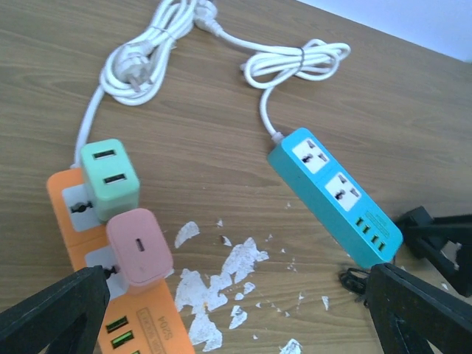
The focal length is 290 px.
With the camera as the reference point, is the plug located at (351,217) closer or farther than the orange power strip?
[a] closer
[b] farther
b
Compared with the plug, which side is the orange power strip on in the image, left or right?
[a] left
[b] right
a
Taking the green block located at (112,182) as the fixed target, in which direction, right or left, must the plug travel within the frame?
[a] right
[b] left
b
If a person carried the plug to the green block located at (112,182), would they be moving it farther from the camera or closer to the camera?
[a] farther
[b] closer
b
